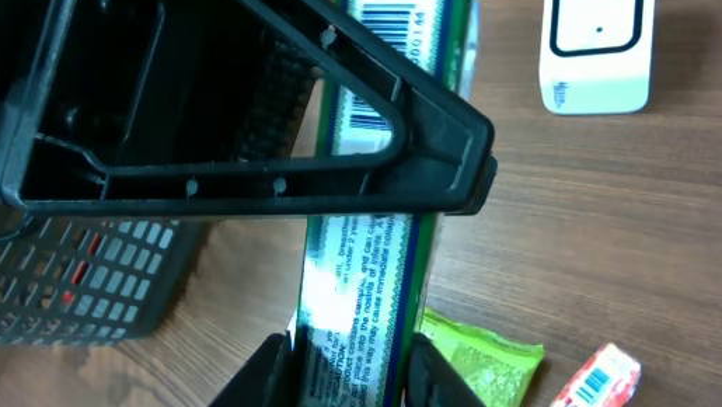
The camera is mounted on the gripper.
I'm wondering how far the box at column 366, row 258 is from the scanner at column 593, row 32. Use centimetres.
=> 41.2cm
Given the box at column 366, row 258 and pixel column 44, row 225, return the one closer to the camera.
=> The box at column 366, row 258
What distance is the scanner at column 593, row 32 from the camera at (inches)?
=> 15.9in
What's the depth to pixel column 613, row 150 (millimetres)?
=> 427mm
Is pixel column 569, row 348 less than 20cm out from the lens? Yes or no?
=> No
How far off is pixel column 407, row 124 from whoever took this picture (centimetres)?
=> 7.3cm
